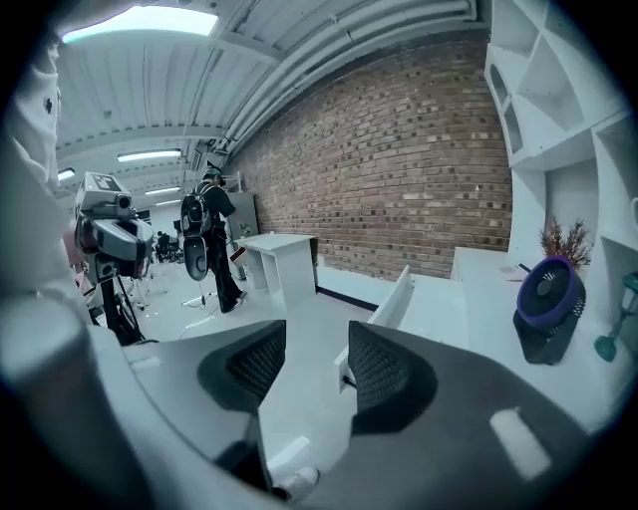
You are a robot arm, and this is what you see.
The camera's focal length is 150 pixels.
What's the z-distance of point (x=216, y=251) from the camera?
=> It's about 1.45 meters away.
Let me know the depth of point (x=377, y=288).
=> Maybe 1.39 meters.
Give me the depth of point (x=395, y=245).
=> 1.20 meters.
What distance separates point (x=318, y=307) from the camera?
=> Roughly 1.64 meters.
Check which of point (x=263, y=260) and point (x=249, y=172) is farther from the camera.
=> It would be point (x=249, y=172).
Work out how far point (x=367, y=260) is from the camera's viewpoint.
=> That's 1.42 meters.
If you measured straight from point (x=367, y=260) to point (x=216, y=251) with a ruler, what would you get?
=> I'd say 1.58 meters.
